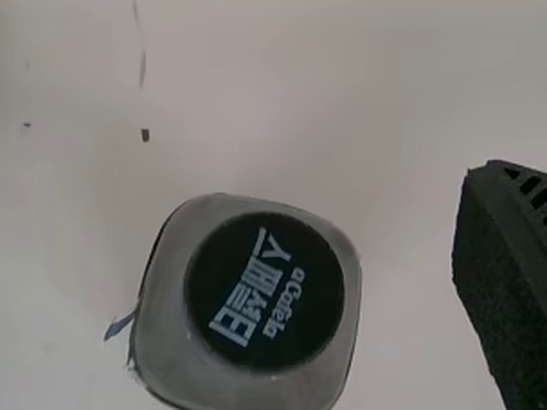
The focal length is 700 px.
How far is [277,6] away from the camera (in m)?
0.366

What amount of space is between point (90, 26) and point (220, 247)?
0.225 meters

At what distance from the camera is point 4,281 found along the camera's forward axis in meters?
0.324

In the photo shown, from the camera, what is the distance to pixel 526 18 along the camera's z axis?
38.0 cm

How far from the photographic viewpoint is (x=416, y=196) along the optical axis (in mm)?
352

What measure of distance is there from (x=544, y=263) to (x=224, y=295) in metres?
0.090

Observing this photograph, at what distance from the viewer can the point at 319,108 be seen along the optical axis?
35.7 cm

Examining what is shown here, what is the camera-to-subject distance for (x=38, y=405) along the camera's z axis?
1.033ft

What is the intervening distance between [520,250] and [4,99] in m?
0.302

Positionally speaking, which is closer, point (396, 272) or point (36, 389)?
point (36, 389)

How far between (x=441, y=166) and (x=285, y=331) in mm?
211

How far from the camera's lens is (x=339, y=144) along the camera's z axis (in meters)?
0.354

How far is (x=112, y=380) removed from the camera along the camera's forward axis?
320mm

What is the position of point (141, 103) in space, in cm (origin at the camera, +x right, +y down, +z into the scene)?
(-6.7, -5.1, 34.7)

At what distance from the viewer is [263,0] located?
1.201 feet

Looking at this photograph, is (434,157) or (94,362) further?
(434,157)

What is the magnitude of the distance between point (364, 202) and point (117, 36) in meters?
0.151

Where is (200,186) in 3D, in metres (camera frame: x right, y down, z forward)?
(-0.036, -0.010, 0.342)

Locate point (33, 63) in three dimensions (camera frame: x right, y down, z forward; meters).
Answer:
(-0.122, -0.072, 0.346)

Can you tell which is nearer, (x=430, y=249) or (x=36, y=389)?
(x=36, y=389)

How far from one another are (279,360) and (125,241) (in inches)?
7.12
